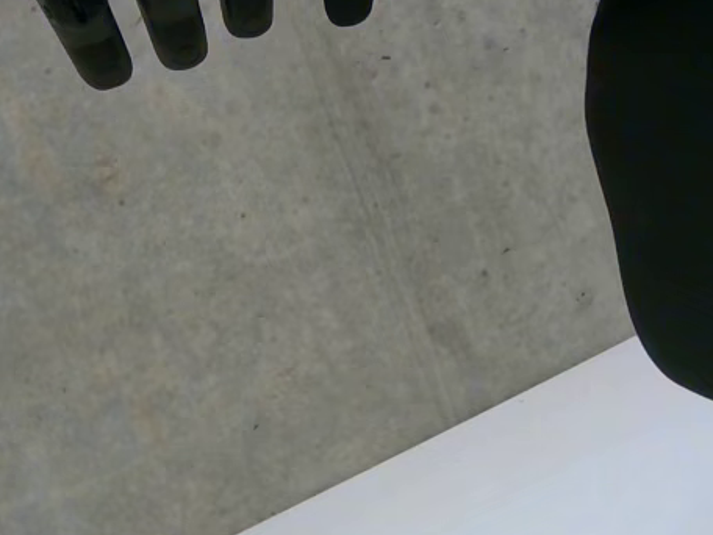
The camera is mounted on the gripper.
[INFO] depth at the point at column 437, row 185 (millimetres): 706
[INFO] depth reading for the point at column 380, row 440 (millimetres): 710
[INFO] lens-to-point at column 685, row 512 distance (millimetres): 459
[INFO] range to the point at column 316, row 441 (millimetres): 693
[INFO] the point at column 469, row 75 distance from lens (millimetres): 706
